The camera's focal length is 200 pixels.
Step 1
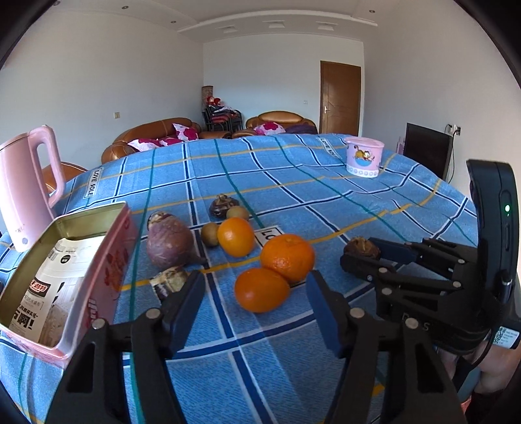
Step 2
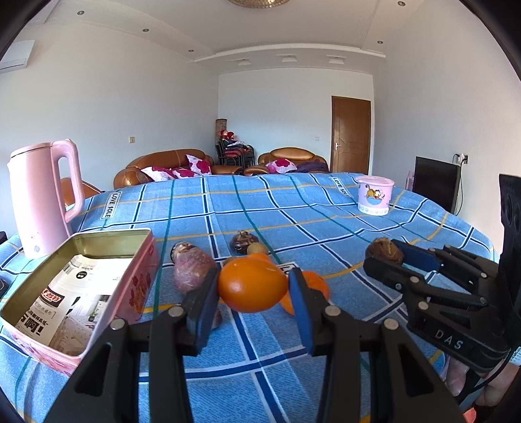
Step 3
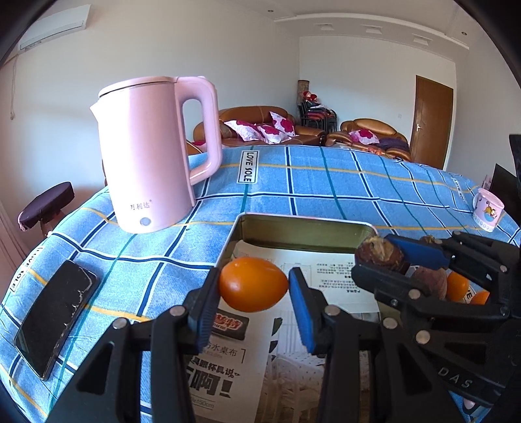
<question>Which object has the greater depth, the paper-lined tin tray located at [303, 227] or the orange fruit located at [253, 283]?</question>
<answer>The paper-lined tin tray</answer>
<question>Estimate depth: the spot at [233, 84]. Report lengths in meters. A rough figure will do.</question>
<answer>About 2.41 m</answer>
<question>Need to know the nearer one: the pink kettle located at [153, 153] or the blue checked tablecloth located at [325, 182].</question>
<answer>The pink kettle</answer>
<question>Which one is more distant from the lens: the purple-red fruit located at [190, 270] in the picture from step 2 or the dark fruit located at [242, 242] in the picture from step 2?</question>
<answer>The dark fruit</answer>
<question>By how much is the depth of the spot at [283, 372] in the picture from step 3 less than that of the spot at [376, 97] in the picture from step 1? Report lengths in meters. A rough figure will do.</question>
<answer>2.61 m</answer>
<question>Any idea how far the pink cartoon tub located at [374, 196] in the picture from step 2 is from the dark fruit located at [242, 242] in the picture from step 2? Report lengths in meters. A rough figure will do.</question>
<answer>About 0.34 m</answer>
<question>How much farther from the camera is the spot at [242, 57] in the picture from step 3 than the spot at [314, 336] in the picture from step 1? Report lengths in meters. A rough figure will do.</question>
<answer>2.16 m</answer>
